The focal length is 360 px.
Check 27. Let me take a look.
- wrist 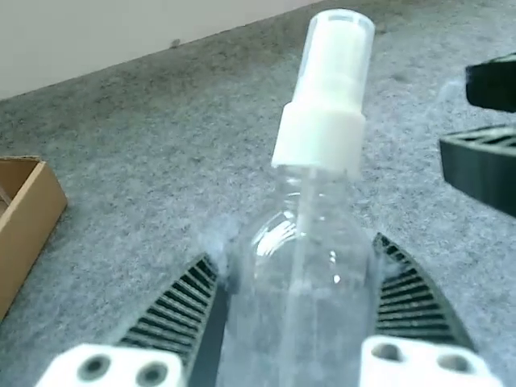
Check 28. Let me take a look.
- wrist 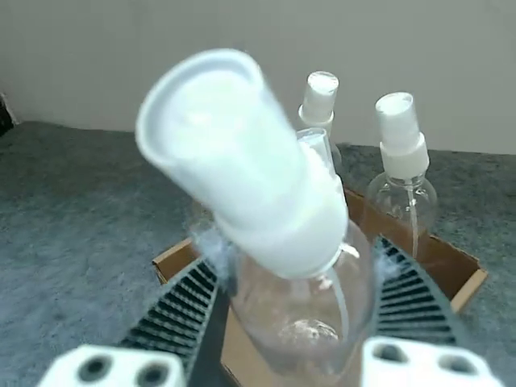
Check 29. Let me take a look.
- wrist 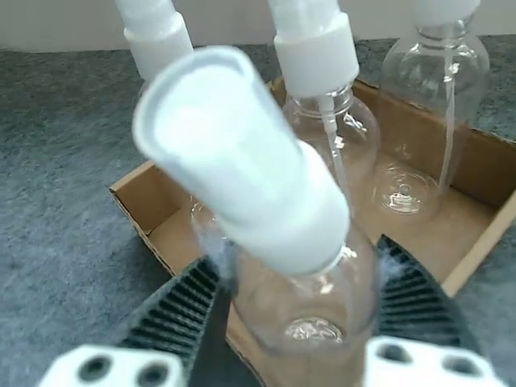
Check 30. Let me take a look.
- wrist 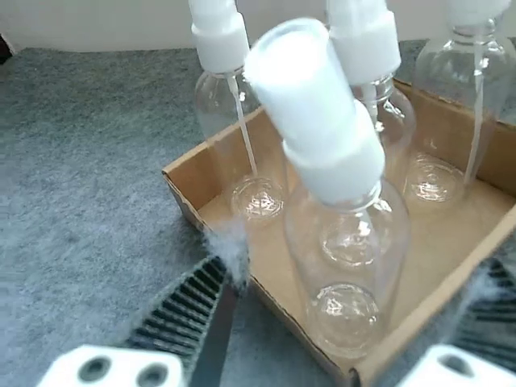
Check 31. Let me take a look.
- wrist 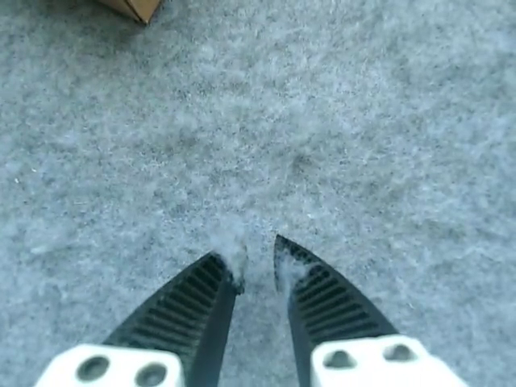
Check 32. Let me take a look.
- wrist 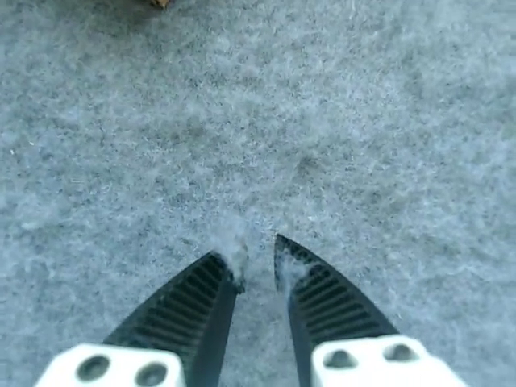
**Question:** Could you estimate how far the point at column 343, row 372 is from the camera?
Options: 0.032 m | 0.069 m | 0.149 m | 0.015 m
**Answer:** 0.069 m

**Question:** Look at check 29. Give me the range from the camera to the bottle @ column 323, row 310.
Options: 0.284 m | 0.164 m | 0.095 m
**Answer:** 0.095 m

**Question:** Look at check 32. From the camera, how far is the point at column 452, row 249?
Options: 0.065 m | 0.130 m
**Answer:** 0.130 m

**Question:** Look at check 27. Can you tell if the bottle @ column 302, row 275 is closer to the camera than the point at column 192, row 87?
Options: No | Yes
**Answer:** Yes

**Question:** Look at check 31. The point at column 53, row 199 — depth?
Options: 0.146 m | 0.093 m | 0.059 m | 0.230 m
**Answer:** 0.146 m

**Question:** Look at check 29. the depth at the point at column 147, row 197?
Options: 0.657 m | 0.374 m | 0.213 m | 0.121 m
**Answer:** 0.213 m

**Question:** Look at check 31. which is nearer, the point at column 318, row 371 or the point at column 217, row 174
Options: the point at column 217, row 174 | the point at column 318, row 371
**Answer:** the point at column 318, row 371

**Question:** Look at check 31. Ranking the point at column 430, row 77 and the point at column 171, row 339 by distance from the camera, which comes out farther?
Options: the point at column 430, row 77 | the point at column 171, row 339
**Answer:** the point at column 430, row 77

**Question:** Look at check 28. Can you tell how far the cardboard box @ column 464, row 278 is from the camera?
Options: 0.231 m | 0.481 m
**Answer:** 0.231 m

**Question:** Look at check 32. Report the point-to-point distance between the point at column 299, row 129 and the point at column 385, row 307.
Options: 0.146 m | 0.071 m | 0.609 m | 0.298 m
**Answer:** 0.071 m

